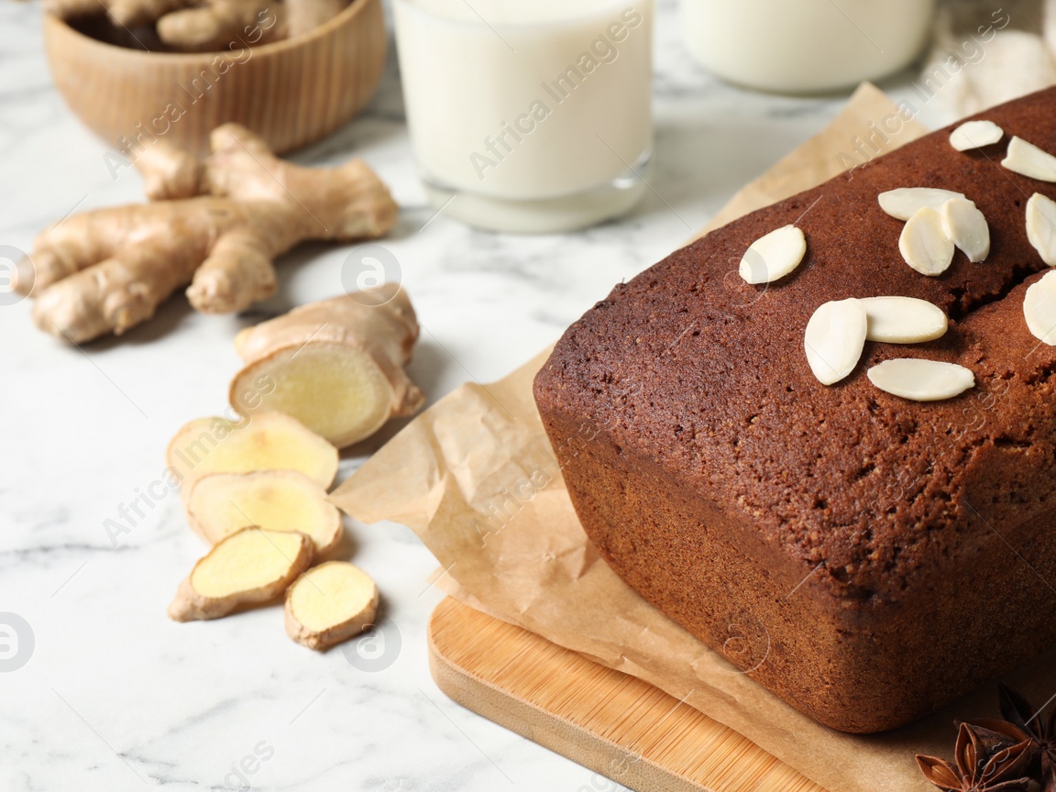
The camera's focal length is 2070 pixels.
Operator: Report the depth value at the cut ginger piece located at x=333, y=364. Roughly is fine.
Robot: 47 cm
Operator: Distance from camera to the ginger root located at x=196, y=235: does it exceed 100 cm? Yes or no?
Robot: no
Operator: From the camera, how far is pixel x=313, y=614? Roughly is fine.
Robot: 43 cm
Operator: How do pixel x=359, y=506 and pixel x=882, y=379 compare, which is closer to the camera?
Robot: pixel x=882, y=379
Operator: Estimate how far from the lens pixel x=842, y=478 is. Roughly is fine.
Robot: 38 cm
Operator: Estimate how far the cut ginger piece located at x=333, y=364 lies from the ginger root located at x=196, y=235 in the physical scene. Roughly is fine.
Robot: 7 cm
